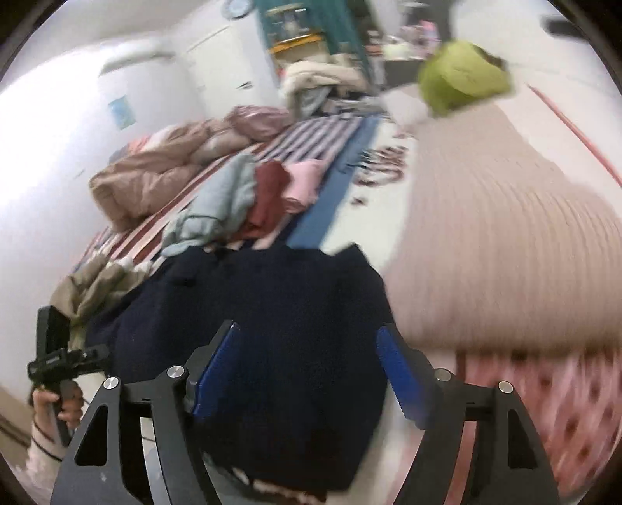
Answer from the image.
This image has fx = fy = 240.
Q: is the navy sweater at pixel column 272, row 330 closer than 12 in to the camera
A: yes
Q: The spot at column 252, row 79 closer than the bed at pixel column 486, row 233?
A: no
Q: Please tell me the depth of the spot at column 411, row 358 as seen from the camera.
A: 3.2 in
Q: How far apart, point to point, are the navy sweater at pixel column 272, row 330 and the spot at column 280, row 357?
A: 1.2 in
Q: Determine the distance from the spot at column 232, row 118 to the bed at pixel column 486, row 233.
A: 45.1 in
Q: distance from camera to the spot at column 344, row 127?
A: 33.8 in
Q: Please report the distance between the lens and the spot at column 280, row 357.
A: 8.0 in
